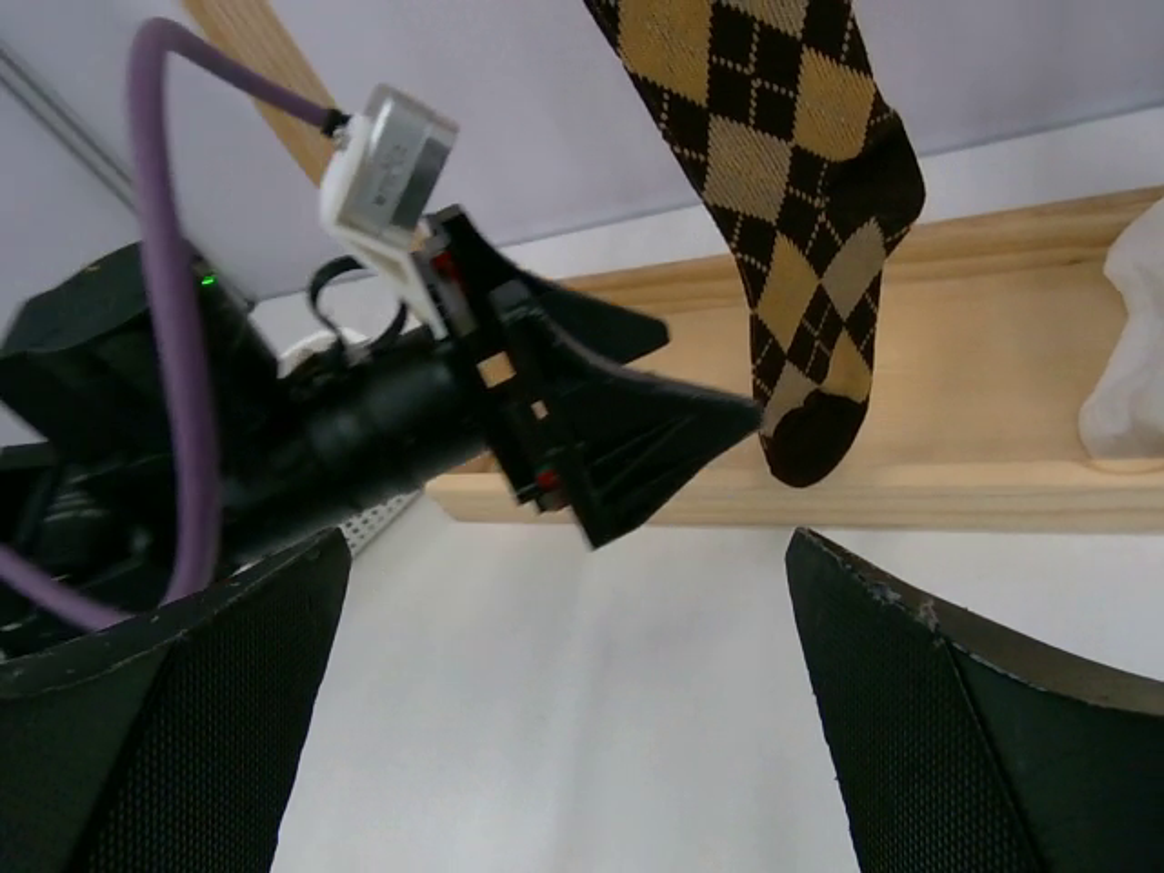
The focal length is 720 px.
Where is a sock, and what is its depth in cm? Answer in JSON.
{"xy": [757, 90], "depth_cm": 24.9}
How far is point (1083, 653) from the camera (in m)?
0.372
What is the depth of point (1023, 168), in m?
0.599
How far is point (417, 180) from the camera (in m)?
0.217
